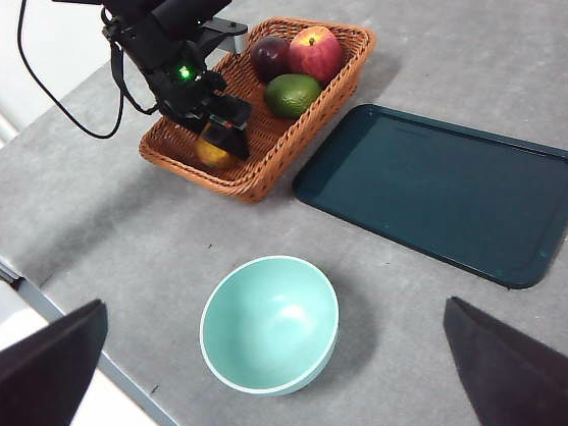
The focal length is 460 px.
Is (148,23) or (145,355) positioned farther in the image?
(145,355)

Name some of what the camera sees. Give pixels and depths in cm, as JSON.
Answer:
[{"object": "green fruit", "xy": [293, 94], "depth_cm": 54.7}, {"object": "red apple", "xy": [315, 53], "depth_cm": 55.6}, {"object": "dark teal tray", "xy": [442, 189], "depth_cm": 47.3}, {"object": "grey-brown desk", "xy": [470, 51], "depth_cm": 59.0}, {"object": "dark purple fruit", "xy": [270, 57], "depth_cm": 59.3}]

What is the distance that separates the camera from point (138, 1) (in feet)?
1.32

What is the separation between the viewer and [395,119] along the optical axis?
55.0 centimetres

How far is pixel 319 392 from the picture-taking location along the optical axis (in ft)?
1.28

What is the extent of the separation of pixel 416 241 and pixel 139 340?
0.29 m

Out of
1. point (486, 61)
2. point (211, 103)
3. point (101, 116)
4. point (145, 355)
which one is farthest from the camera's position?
point (101, 116)

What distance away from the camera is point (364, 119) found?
0.56 m

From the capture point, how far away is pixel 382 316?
415 millimetres

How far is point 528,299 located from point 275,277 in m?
0.21

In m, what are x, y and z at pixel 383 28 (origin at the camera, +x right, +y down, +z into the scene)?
(0.146, -0.272, 0.673)

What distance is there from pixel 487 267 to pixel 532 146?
0.15 m

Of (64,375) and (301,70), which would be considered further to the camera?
(301,70)

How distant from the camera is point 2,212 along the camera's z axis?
0.66 meters

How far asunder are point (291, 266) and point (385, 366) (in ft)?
0.38

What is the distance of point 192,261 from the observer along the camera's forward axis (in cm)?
51.0

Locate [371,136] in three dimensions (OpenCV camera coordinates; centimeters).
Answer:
(10.4, -9.1, 54.5)

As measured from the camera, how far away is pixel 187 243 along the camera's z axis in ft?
1.73
